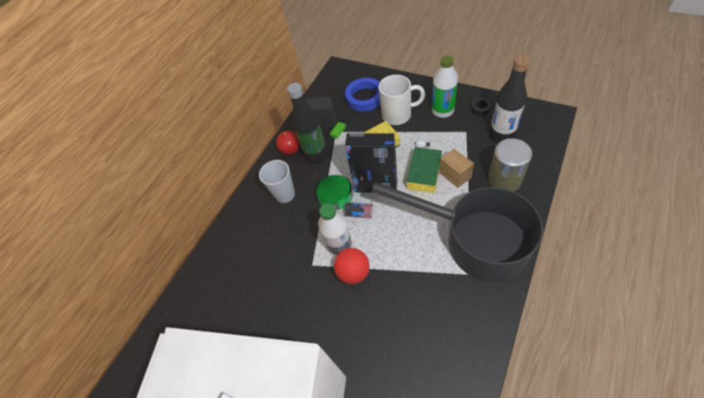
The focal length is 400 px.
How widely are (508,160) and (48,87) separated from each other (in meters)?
0.872

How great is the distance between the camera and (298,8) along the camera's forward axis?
2.529m

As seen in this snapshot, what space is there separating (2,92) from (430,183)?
31.33 inches

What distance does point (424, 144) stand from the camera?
1.007 m

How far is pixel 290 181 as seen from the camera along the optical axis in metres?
0.942

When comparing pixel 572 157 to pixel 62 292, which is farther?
pixel 572 157

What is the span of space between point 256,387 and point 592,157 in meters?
1.651

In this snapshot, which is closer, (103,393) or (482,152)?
(103,393)

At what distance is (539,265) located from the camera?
1.454 m

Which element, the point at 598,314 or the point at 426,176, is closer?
the point at 426,176

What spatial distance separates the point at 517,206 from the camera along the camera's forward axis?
0.833 m

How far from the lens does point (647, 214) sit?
150.5 cm

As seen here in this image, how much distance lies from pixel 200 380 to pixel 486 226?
2.057 ft

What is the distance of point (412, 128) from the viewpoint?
1.065 metres

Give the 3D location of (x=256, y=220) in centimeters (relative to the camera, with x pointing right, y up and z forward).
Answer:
(-22.9, -5.3, 97.3)

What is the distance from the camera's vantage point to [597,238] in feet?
4.857

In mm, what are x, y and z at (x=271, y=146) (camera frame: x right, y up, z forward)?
(-220, 143, 1097)
